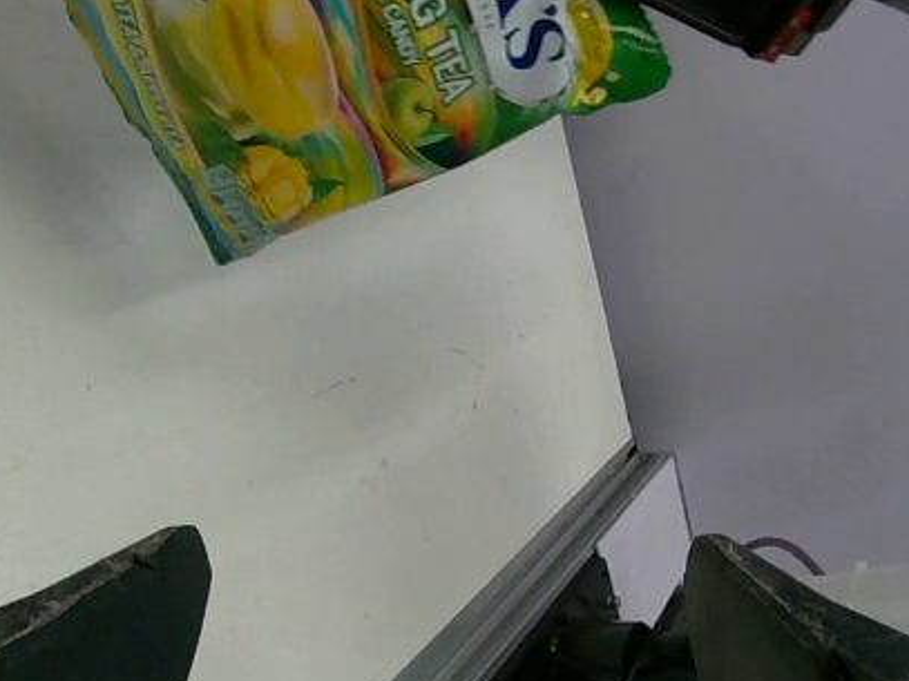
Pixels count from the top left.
Locate the pouch and estimate the distance from the camera (inches).
Answer: [333, 43], 10.1 inches
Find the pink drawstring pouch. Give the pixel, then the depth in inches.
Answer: not in view
